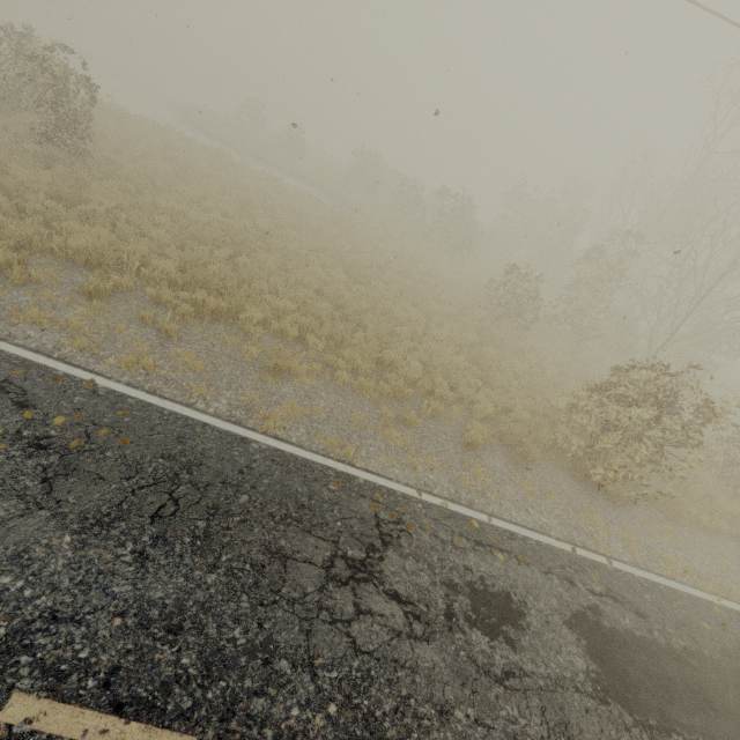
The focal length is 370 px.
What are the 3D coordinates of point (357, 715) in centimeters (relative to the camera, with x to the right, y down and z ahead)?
(-12, 345, 370)

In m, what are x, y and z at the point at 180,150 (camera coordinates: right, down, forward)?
(-9.13, -10.59, 17.88)

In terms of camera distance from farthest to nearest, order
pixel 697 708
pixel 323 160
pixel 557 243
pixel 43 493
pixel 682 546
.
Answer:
pixel 323 160 > pixel 557 243 > pixel 682 546 > pixel 697 708 > pixel 43 493

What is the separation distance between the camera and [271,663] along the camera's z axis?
376 centimetres

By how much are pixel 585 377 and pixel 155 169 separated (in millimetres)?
18696

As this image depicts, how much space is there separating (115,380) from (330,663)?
5143mm

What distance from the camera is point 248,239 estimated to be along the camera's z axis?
12.0 meters

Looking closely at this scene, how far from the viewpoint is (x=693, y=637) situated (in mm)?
6211

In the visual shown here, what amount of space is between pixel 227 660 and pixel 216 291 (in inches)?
334

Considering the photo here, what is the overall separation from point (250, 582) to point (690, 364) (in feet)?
31.8

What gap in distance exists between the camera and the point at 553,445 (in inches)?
379

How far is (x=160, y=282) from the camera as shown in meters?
9.00

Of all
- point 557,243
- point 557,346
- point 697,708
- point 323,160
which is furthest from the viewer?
point 323,160

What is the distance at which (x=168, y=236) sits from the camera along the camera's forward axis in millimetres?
10562

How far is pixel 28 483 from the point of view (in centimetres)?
423

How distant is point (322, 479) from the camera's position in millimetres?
5930

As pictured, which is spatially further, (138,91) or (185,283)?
(138,91)

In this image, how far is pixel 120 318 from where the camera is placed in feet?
24.3

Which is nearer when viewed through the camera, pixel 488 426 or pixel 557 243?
pixel 488 426

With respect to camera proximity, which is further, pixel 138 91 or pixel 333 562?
pixel 138 91

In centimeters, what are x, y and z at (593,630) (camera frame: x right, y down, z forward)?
(336, 392, 556)

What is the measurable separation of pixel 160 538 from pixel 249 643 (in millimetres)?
1548
